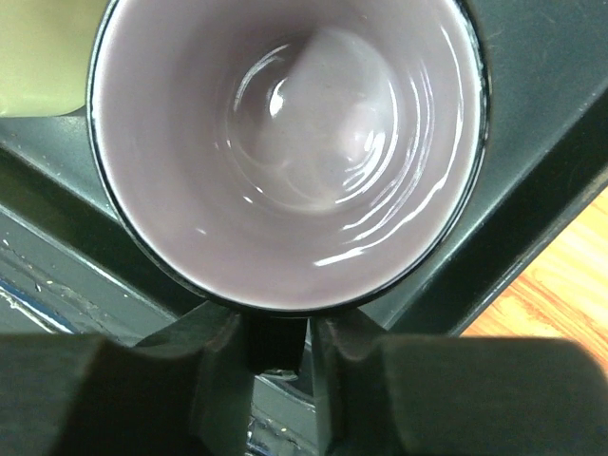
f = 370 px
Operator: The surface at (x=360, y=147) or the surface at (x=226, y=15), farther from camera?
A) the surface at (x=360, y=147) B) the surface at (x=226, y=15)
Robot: A) the surface at (x=360, y=147)
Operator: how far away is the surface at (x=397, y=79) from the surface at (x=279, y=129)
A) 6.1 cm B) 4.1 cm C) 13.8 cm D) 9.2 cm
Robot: B) 4.1 cm
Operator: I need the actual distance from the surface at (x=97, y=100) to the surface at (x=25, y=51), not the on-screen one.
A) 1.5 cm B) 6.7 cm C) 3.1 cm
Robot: B) 6.7 cm
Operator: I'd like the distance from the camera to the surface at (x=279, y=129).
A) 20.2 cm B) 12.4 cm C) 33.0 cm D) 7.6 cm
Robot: B) 12.4 cm
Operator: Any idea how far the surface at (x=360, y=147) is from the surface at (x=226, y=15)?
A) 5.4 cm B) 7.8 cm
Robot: A) 5.4 cm
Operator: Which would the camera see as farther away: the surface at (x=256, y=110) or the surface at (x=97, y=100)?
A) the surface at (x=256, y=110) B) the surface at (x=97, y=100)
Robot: A) the surface at (x=256, y=110)
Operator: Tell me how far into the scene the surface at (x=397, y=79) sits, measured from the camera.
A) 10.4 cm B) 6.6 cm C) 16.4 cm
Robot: A) 10.4 cm
